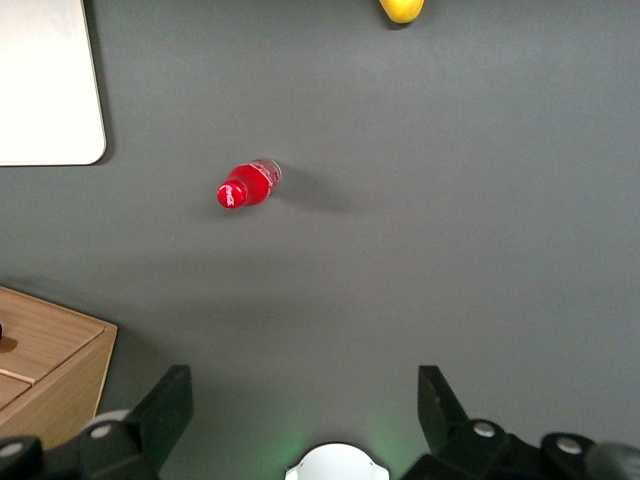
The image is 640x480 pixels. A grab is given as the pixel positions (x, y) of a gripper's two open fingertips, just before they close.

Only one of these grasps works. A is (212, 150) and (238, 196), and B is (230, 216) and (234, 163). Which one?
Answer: B

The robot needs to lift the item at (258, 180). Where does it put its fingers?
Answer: [[229, 167], [256, 210]]

